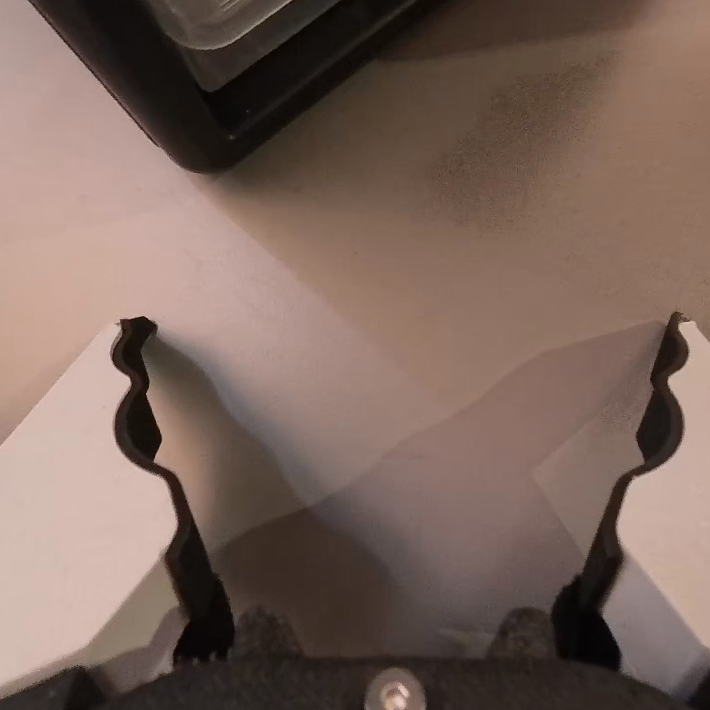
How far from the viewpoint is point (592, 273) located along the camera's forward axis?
0.14 metres

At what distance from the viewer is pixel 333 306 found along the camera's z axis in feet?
0.47

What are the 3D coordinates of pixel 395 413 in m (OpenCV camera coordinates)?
(0.012, 0.016, 0.138)

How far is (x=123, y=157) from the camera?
0.514ft

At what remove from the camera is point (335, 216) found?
0.15 meters

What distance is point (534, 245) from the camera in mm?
141

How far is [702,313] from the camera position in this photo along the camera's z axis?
5.25 inches

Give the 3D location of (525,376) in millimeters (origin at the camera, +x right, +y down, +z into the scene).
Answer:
(48, 6, 136)

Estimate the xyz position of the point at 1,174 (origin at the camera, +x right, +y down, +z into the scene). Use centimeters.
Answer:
(-10.3, -5.4, 16.0)

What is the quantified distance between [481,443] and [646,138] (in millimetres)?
103

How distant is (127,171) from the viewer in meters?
0.16

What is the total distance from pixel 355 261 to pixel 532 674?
0.375 feet

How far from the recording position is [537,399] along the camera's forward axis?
13.5 cm

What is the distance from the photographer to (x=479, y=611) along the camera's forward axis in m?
0.13
